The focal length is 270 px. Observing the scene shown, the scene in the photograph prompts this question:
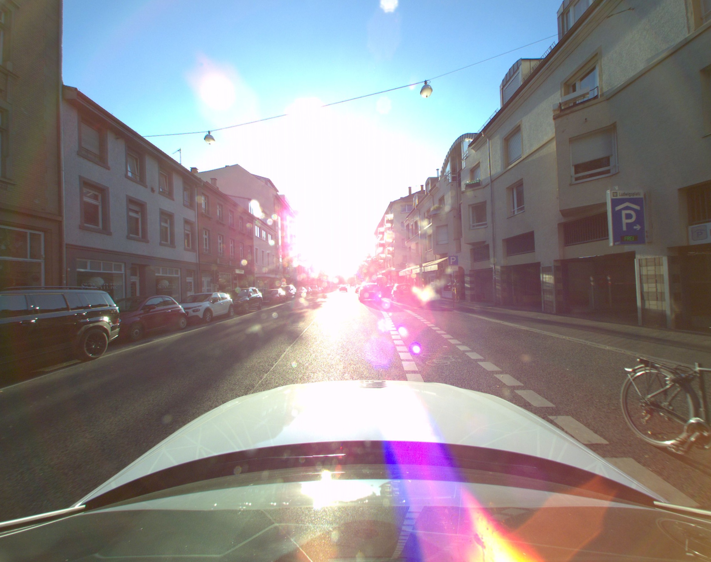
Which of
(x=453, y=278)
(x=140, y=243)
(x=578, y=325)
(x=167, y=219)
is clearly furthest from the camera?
(x=453, y=278)

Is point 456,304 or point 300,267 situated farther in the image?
point 300,267

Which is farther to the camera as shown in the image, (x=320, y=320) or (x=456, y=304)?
(x=456, y=304)

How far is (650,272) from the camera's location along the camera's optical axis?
776 centimetres

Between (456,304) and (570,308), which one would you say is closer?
(570,308)

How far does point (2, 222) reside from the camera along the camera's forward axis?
341 inches

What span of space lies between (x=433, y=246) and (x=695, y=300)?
607 inches

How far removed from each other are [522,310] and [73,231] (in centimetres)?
1985

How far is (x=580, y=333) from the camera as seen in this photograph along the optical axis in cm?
758

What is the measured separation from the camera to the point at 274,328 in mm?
9850

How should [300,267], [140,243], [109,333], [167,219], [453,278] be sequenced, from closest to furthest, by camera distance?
[109,333] < [140,243] < [167,219] < [453,278] < [300,267]

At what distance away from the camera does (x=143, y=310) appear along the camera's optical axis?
9135 millimetres

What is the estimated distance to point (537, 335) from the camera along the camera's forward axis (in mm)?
7511

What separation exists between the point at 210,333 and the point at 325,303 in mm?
13173

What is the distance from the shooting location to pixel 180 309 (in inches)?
438

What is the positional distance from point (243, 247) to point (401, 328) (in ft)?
81.2

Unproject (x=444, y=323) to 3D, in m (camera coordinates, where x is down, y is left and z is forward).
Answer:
(1.65, -3.15, 10.01)

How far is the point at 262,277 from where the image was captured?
33019mm

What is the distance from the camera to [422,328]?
899 cm

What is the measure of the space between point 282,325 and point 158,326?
441 centimetres

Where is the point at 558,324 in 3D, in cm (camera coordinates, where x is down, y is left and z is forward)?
(150, -670, 902)

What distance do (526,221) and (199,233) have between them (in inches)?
852

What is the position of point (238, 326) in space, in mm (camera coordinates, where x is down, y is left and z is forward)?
(1927, 5095, 11141)
